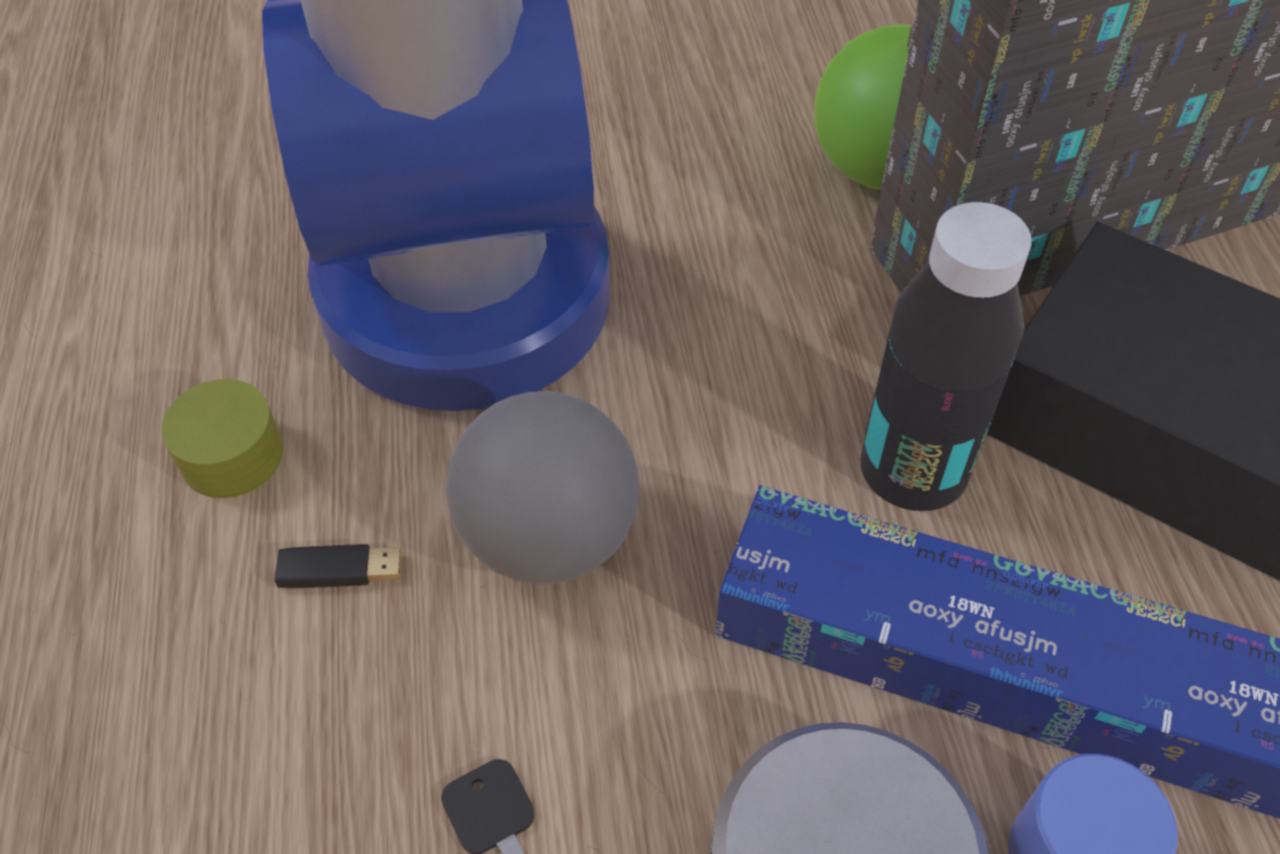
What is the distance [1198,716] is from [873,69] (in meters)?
0.301

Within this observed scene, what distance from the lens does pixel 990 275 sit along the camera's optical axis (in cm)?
39.6

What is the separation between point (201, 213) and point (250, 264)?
0.146ft

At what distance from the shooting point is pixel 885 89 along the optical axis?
1.798 feet

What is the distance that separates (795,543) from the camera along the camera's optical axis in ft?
1.461

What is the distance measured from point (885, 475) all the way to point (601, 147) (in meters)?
0.237

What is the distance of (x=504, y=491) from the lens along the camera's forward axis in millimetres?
427

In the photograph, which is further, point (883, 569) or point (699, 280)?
point (699, 280)

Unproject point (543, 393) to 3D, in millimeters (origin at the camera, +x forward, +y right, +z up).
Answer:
(452, -35, 12)

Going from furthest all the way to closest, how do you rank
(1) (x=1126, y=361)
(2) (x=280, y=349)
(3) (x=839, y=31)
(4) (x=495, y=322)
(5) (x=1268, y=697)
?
(3) (x=839, y=31)
(2) (x=280, y=349)
(4) (x=495, y=322)
(1) (x=1126, y=361)
(5) (x=1268, y=697)

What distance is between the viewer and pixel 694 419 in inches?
20.57

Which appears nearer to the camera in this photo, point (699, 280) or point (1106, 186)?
point (1106, 186)

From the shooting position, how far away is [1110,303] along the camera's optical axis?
49.2cm

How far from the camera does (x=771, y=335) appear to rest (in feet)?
1.801

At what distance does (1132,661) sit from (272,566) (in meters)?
0.313

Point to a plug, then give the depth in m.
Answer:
(336, 566), 0.473 m

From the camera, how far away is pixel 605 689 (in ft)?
1.481

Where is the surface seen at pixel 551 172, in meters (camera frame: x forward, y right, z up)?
(0.448, -0.032, 0.091)

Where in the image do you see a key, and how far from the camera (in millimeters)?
[489,808], 423 millimeters
